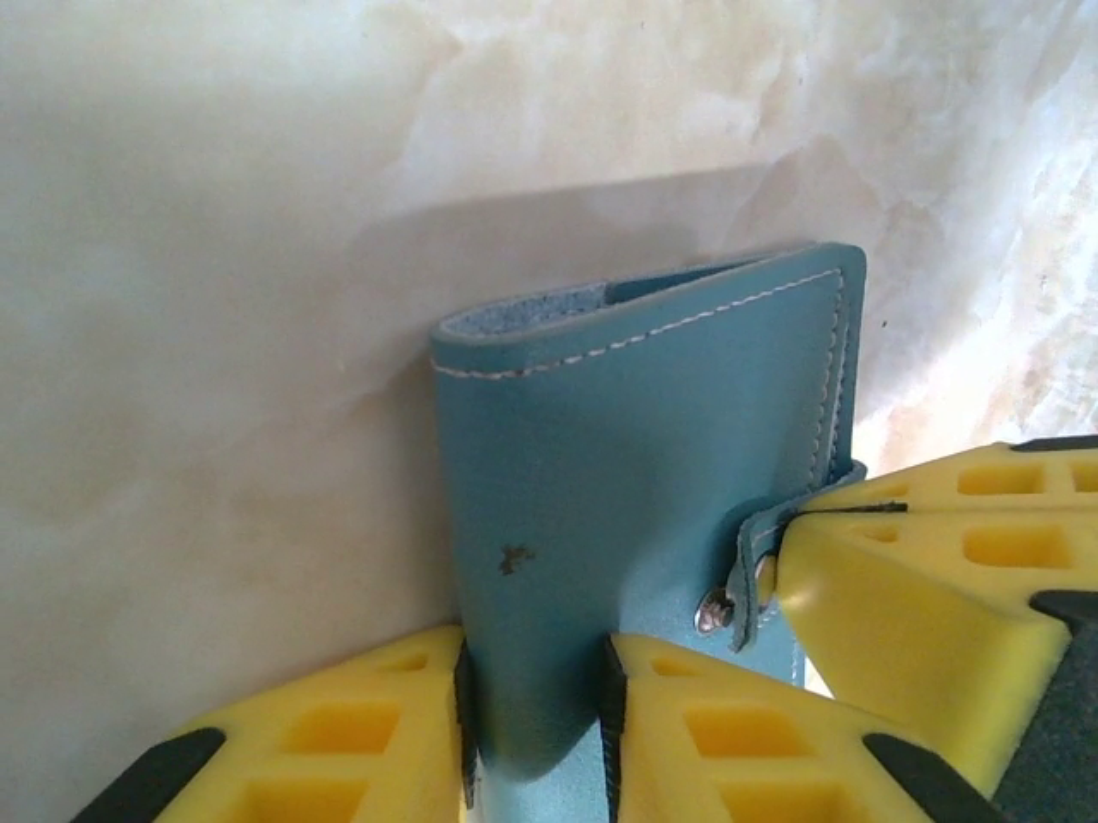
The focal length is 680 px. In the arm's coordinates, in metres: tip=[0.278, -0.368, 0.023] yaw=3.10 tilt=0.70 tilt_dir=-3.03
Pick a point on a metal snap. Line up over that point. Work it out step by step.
Metal snap: pixel (712, 609)
Going straight down, the gripper lands at: (543, 663)
Gap right in the image ~ 0.027 m
Gap up in the image ~ 0.001 m
Image right, in the arm's axes = (cos(yaw), sin(yaw)) = (cos(3.10), sin(3.10)) = (-0.999, 0.042)
Image up, in the arm's axes = (-sin(yaw), cos(yaw)) = (-0.042, -0.999)
Move = gap right * image right + gap up * image up = 0.027 * (-0.999, 0.042) + 0.001 * (-0.042, -0.999) = (-0.027, 0.000) m
Target = tip + move = (0.278, -0.368) + (-0.027, 0.000) = (0.251, -0.368) m
Length of the move = sqrt((-0.027)**2 + 0.000**2) = 0.027 m
Lined up before moving (within 0.02 m)? 0.027 >= 0.02, so no
